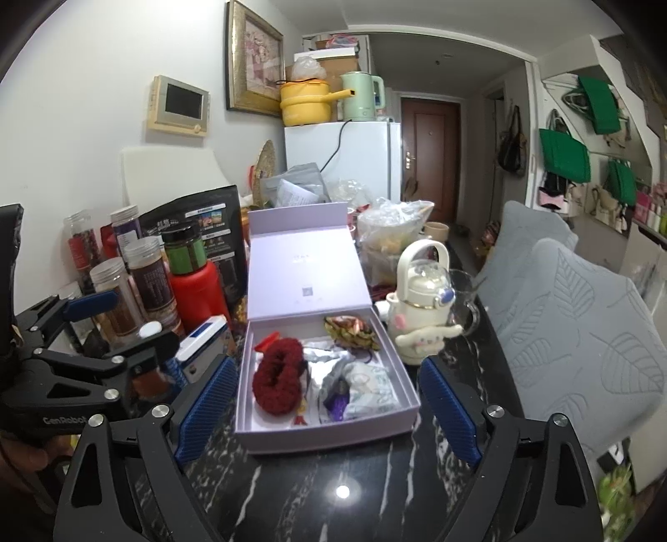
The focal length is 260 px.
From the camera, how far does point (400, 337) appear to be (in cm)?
34.0

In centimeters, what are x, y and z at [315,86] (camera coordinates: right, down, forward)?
(-5.2, -82.2, 83.1)

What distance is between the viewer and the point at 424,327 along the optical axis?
0.337 m

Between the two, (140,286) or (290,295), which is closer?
(140,286)

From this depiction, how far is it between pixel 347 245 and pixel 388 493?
453 millimetres

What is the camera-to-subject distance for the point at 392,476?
0.235 metres

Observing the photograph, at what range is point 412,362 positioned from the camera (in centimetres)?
37.8

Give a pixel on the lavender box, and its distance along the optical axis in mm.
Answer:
(292, 434), 249 mm

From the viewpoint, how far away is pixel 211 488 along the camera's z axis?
0.215m

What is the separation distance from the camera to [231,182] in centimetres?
79.9

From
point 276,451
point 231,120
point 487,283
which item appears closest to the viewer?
point 276,451

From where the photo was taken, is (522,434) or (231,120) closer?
(522,434)

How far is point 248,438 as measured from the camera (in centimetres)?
24.9

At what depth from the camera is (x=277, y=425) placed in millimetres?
305

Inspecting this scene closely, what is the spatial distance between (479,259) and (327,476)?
245.9cm

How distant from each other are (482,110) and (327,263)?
130.08 inches

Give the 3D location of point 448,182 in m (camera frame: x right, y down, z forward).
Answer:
(1.826, -1.543, 3.374)

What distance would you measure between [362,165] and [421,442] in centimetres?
101.5
